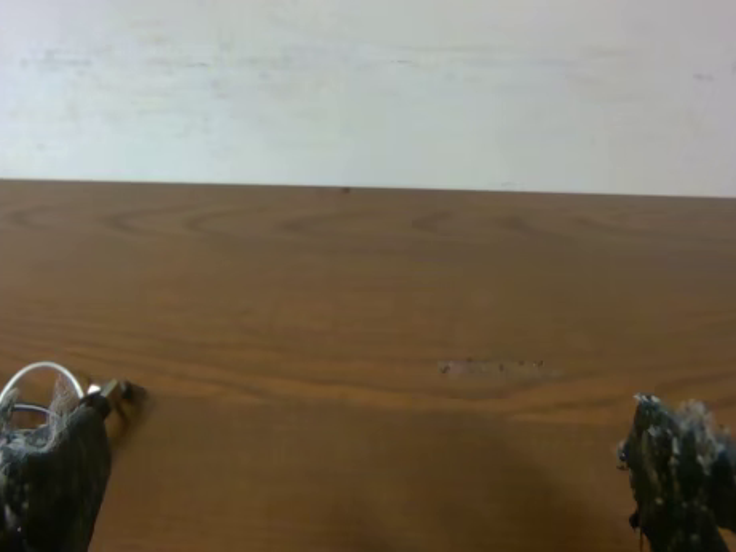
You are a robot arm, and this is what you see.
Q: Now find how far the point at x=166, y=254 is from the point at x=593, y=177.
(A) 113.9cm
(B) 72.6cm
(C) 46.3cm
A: (C) 46.3cm
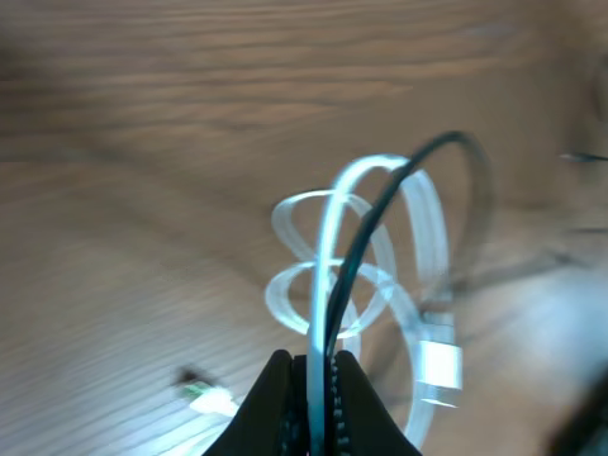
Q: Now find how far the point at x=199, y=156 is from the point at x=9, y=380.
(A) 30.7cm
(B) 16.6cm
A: (B) 16.6cm
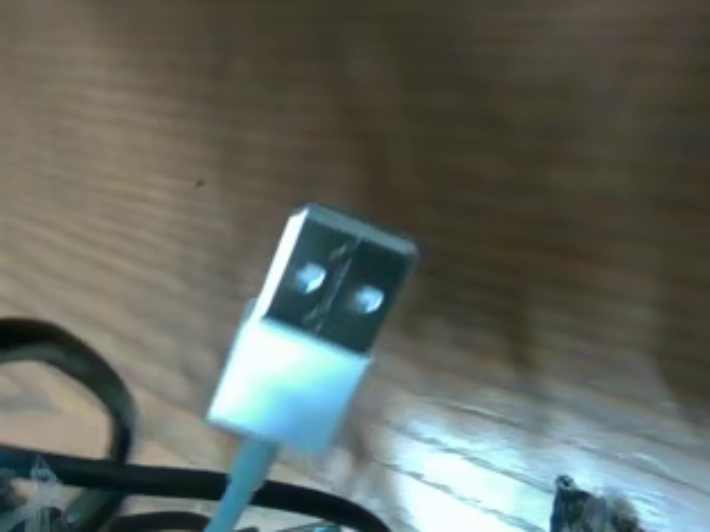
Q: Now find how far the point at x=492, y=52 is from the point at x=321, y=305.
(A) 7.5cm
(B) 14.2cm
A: (A) 7.5cm
